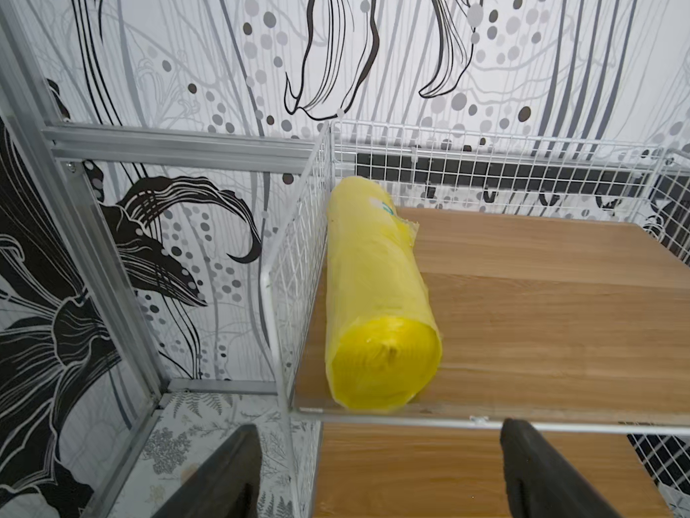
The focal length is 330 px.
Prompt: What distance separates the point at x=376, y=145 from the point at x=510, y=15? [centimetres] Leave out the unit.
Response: 18.7

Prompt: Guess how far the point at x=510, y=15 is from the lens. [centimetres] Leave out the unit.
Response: 31.9

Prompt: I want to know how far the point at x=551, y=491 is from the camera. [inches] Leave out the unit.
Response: 2.6

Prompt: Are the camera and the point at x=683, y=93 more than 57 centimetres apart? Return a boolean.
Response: False

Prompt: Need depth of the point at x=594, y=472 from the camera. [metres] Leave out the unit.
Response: 0.280

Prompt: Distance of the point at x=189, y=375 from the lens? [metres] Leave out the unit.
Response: 0.662

